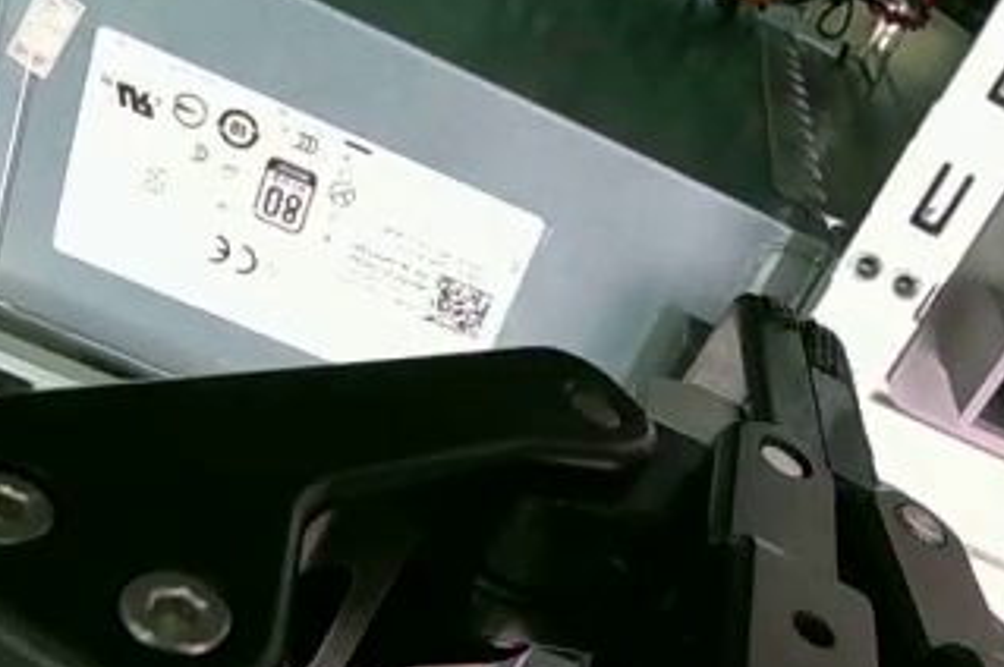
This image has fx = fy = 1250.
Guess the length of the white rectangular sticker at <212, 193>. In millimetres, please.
77 millimetres
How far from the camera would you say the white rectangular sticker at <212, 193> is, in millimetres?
211 millimetres
